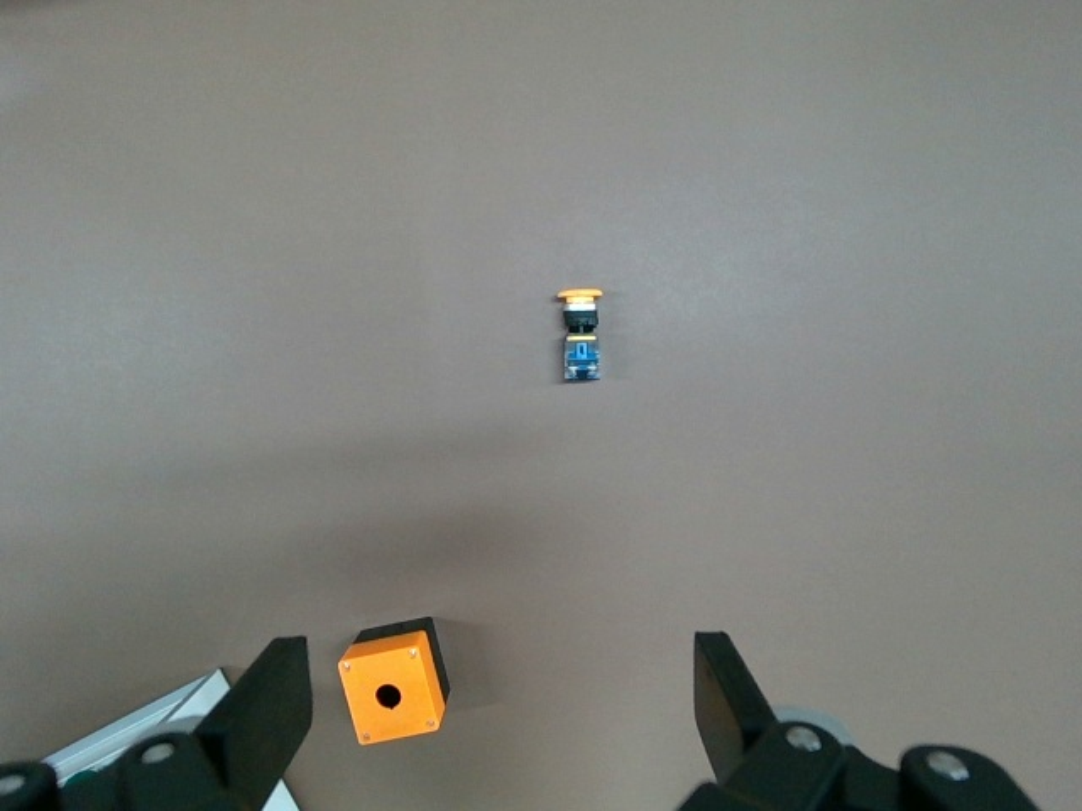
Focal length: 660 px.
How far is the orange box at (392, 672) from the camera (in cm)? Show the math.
Actual span ≈ 9.6 cm
Opposite edges: (381, 627), (408, 736)
Apparent span = sqrt((408 - 381)^2 + (736 - 627)^2) = 112 px
Distance from the camera = focal length * actual span / apparent span = 660 * 9.6 / 112 = 56.6 cm
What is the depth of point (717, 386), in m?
0.584
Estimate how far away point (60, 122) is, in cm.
57.7
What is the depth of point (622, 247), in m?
0.574
